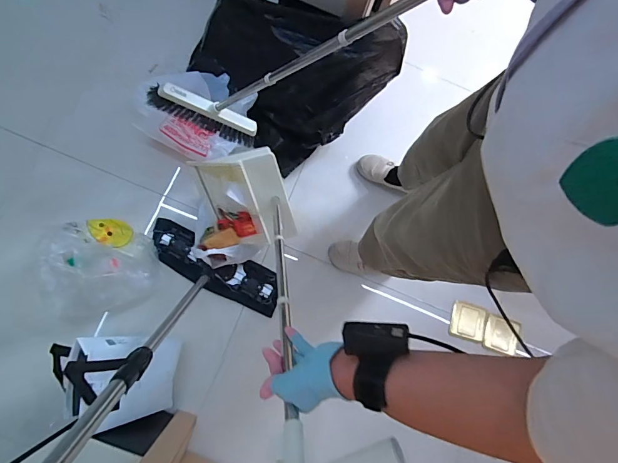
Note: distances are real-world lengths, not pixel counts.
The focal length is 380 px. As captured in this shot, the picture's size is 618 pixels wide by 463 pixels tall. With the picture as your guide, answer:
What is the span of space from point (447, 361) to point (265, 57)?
1.030 meters

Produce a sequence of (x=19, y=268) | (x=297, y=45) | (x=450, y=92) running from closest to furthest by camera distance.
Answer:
(x=297, y=45) → (x=19, y=268) → (x=450, y=92)

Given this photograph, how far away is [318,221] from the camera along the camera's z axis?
1.275m

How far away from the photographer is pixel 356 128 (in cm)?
159.3

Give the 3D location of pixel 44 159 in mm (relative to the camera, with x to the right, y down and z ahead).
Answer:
(-836, -227, 1208)

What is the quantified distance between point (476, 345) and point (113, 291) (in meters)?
1.147

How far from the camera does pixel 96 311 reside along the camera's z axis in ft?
3.539

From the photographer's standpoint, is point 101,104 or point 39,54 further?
point 101,104

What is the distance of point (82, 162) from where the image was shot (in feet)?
4.156

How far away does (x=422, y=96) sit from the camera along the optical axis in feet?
4.975

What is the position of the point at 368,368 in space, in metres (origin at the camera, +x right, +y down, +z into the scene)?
(0.064, 0.147, 0.409)

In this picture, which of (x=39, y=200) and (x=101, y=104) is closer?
(x=39, y=200)

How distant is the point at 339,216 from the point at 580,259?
3.466 ft

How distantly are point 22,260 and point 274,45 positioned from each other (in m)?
1.023

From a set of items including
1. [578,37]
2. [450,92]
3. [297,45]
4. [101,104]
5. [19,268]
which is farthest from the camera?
[101,104]

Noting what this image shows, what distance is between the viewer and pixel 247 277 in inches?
47.62

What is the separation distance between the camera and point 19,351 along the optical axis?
118.1 centimetres

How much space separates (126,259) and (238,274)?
334 millimetres

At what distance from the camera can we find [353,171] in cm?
128.9

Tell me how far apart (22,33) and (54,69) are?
22.7cm

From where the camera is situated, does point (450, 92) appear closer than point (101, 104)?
Yes

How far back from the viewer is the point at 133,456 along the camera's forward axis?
80.5 centimetres

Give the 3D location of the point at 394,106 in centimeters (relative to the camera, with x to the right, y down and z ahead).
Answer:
(34.6, -50.9, 154.9)
